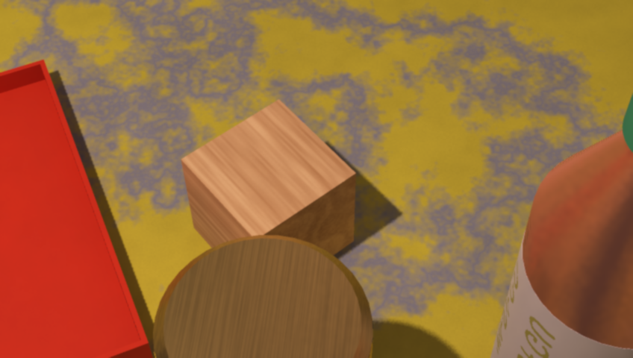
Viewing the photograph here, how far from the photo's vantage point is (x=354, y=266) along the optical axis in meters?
0.492

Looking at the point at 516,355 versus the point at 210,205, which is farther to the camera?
the point at 210,205

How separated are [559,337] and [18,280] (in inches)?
10.18

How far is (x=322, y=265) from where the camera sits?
364 mm

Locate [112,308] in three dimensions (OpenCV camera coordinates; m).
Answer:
(-0.092, 0.059, 0.477)

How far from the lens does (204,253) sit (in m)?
0.370

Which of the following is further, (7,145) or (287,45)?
(287,45)

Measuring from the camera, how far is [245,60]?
1.868ft

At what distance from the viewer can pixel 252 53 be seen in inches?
22.54

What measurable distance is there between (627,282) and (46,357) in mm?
263

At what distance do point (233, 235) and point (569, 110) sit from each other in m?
0.198

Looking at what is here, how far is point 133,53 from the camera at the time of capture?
1.881 feet

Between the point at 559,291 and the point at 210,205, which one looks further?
the point at 210,205

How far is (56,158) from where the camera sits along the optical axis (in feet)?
1.731

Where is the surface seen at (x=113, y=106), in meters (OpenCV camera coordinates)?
(-0.106, -0.038, 0.551)

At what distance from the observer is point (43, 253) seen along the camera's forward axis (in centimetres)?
49.4

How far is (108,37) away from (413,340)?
24.5 centimetres
